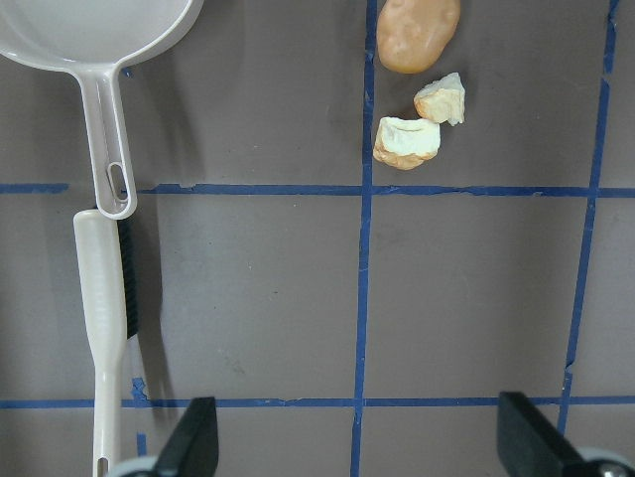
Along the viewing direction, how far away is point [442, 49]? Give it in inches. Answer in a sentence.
Looking through the camera, point [442, 49] is about 16.0 in away.

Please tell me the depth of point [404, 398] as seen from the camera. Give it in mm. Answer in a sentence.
Along the camera's viewing axis, point [404, 398] is 525 mm out.

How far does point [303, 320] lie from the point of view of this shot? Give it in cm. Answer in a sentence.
The distance from the camera to point [303, 320] is 50.0 cm.

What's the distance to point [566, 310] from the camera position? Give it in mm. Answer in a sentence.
In camera coordinates, point [566, 310] has a depth of 507 mm.

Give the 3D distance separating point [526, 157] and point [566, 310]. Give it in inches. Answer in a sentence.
A string stretched from point [526, 157] to point [566, 310] would measure 7.0 in.

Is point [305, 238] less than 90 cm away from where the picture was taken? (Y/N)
Y

